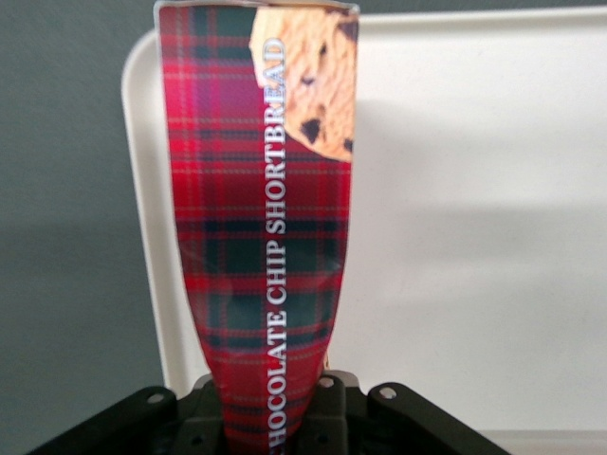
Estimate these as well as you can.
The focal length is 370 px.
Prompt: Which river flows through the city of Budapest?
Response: The Danube flows through Budapest.

Prompt: Please compute the straight-line distance between the spot at pixel <377, 172> and the upright red cookie box near <260, 227>.
Response: 14.3 cm

Prompt: Please identify which of the spot at pixel <542, 426> and the spot at pixel <387, 38> is nearest the camera.
Response: The spot at pixel <387, 38>

Prompt: Which of these two is further from the camera: the spot at pixel <455, 165>, the spot at pixel <288, 216>?
Response: The spot at pixel <455, 165>

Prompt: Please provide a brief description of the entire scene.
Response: A package with a red and dark green tartan pattern, pale lettering and a picture of a biscuit is held between black gripper fingers at the bottom of the view. Behind it lies a white tray with rounded corners, resting on a plain grey-green surface.

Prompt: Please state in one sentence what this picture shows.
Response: The picture shows a black gripper holding a red tartan package of chocolate chip shortbread above a white tray.

Prompt: Check whether the distance from the camera to the upright red cookie box near <260, 227> is below 10 cm.
Response: Yes

